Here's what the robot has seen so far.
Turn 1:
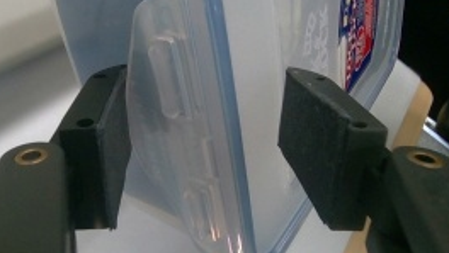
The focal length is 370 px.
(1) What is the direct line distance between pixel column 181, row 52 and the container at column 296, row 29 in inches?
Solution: Looks like 2.8 inches.
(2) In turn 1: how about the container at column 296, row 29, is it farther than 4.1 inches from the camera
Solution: Yes.
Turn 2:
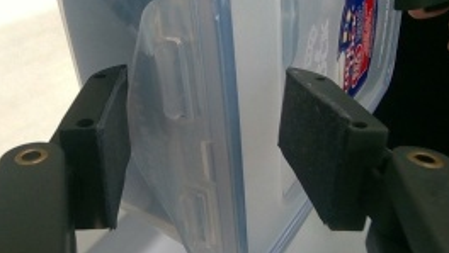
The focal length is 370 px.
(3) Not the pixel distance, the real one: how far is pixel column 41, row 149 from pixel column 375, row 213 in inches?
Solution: They're about 2.9 inches apart.
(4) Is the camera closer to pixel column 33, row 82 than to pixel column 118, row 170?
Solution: No.
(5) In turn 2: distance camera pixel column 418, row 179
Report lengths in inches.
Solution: I'd estimate 2.9 inches.
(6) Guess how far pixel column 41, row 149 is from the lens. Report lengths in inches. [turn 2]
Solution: The camera is 2.9 inches from pixel column 41, row 149.
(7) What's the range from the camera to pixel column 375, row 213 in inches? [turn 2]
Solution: 3.4 inches.
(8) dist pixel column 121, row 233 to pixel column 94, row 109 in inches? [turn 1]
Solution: Around 6.4 inches, point to point.
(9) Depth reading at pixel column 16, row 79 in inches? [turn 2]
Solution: The camera is 16.8 inches from pixel column 16, row 79.
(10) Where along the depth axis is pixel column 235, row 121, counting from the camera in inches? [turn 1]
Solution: Estimated at 4.3 inches.
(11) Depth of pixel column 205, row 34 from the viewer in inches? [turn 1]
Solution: 3.8 inches.
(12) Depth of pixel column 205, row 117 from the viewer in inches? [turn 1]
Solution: About 4.3 inches.
